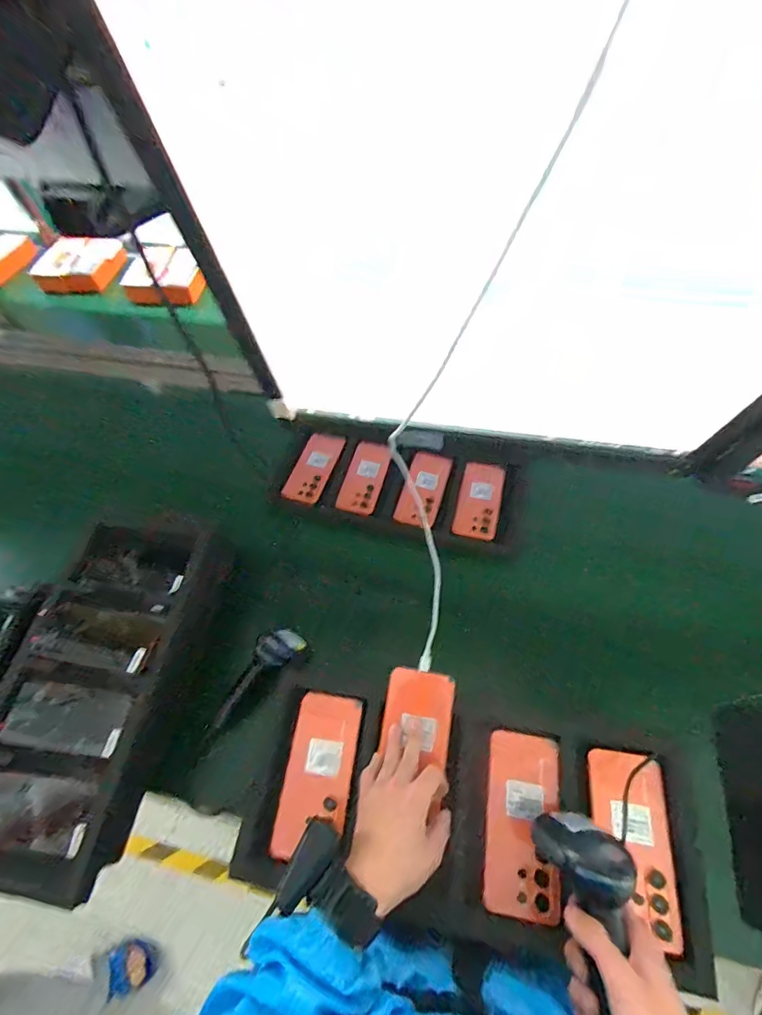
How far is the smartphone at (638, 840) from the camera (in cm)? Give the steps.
Edge pixels: (641, 754), (668, 954)
Physical span parallel to the image plane ≈ 22.6 cm
Span in the image = √((668 − 641)² + (954 − 754)²) = 202 px
Focal length ≈ 440 px
Depth = focal length × physical span ÷ span in the image = 440 × 22.6 ÷ 202 = 49.2 cm
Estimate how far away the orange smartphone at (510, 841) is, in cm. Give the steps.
Edge pixels: (522, 733), (521, 922)
Physical span parallel to the image plane ≈ 21.5 cm
Span in the image = √((522 − 521)² + (922 − 733)²) = 189 px
Depth = focal length × physical span ÷ span in the image = 440 × 21.5 ÷ 189 = 50.1 cm
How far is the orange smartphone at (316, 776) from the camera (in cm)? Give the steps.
Edge pixels: (322, 692), (286, 861)
Physical span parallel to the image plane ≈ 21.2 cm
Span in the image = √((322 − 286)² + (861 − 692)²) = 173 px
Depth = focal length × physical span ÷ span in the image = 440 × 21.2 ÷ 173 = 53.9 cm
